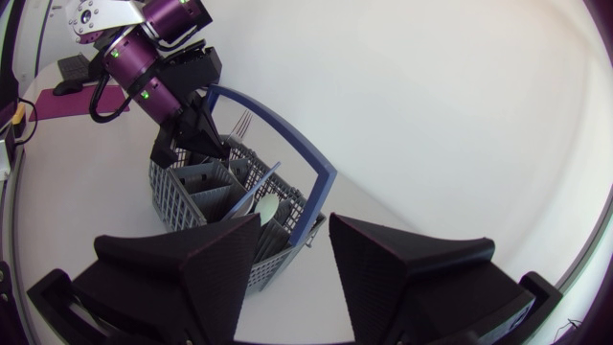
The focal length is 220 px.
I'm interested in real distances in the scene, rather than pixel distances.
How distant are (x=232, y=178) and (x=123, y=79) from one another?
19.3cm

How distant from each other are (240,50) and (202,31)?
0.48 metres

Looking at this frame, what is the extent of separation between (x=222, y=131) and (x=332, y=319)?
0.57 m

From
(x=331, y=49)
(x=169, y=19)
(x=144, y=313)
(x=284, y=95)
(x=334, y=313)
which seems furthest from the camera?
(x=284, y=95)

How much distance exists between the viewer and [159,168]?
242 mm

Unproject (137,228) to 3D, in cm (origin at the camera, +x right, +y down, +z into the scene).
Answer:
(-23.6, 9.8, 24.6)

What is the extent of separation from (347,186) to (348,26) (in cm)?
58.6

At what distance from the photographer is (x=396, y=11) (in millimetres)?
578

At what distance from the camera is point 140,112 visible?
503mm

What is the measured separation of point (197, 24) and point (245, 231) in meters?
0.21

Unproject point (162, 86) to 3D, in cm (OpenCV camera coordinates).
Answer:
(-13.7, -7.6, 18.0)

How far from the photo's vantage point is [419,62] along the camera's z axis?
1.908 ft

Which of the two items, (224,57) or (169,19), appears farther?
(224,57)

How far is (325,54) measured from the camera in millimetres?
752

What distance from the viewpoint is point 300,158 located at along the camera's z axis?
72.5cm

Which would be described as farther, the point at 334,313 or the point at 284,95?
the point at 284,95

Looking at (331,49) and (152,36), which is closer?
(152,36)

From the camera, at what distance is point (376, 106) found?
68.4cm

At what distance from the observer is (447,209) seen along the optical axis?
1.924 feet

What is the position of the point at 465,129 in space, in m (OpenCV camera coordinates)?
(0.529, -0.100, 0.531)

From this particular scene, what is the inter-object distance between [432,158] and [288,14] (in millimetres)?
818

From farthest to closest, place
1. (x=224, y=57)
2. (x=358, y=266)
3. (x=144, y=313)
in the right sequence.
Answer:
1. (x=224, y=57)
2. (x=358, y=266)
3. (x=144, y=313)

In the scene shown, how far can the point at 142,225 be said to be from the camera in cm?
25.5
